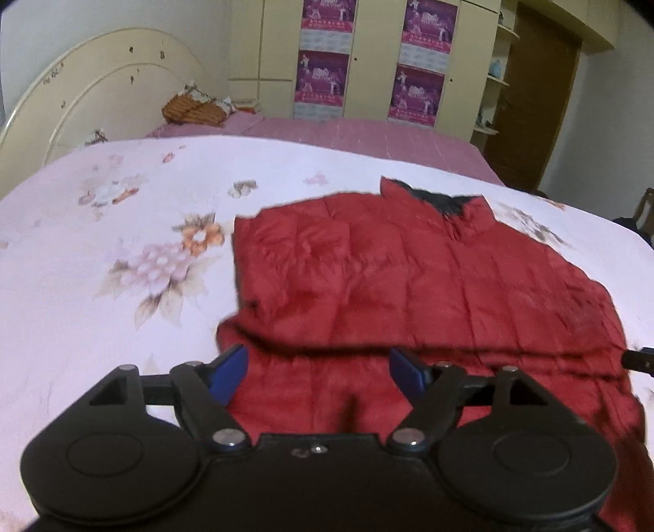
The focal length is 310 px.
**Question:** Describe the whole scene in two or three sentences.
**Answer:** A red quilted jacket lies on a white floral cloth, with a black gripper with blue-tipped fingers in front of it. Behind it are a cream curved headboard, a pink-covered surface with a brown woven item on it, and cream cabinets with purple posters. A brown door stands at the back right.

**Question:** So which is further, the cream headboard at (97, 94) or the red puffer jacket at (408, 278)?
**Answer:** The more distant is the cream headboard.

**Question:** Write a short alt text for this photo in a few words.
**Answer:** Red puffer jacket laid out before a black gripper

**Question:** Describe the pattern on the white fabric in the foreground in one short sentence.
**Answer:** It has scattered flowers in soft pink and orange with pale leaves.

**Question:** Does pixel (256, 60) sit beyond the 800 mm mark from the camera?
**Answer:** yes

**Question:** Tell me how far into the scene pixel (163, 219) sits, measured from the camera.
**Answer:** The depth is 341 mm.

